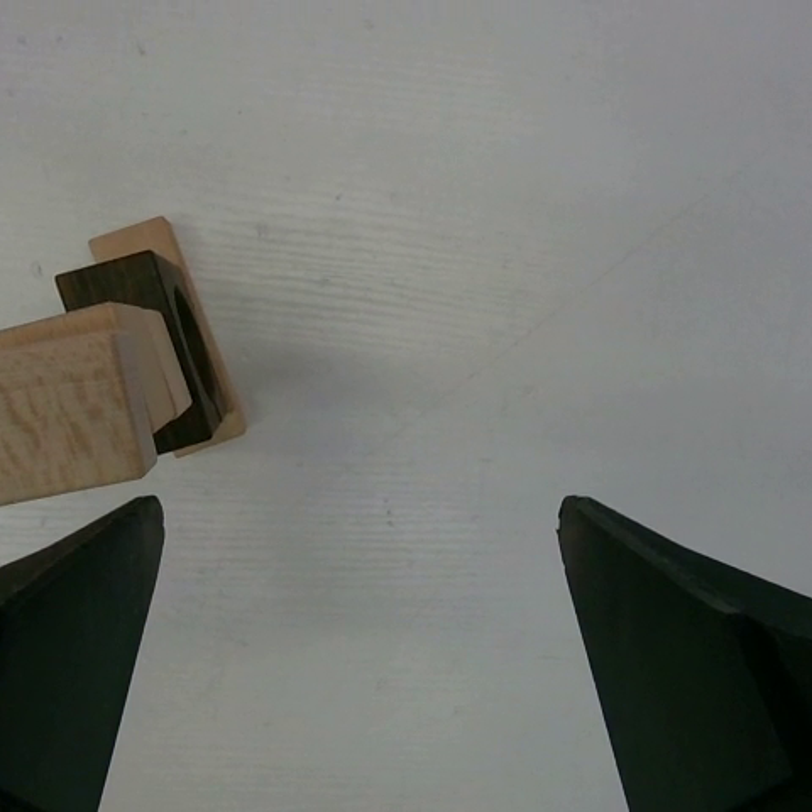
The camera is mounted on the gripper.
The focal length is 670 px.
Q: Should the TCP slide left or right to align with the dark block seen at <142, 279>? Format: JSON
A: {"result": "left"}
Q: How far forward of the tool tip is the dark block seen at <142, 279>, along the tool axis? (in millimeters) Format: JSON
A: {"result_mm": 73}
